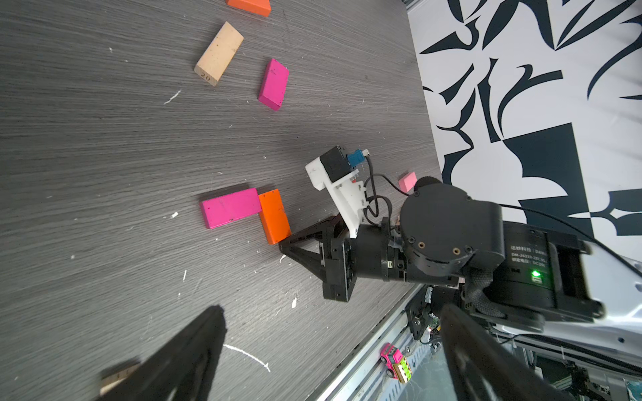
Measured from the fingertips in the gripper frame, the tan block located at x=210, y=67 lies 5.1 inches left, 3.6 inches up and 8.7 inches forward.
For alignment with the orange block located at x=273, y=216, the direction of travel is left.
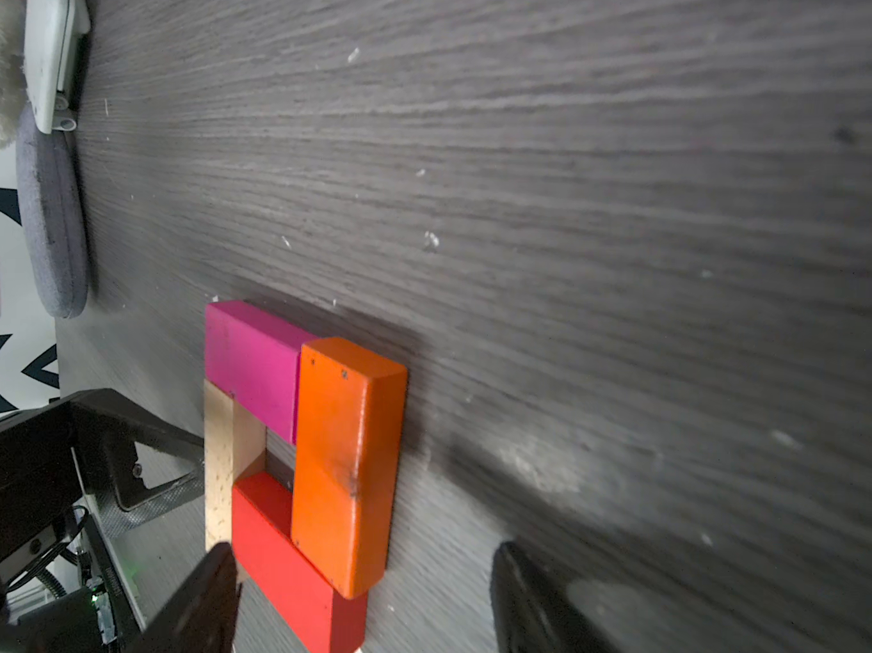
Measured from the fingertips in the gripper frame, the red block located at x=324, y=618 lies 0.6 inches left, 1.6 inches down and 0.5 inches forward.
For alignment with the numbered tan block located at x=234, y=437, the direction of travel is left.
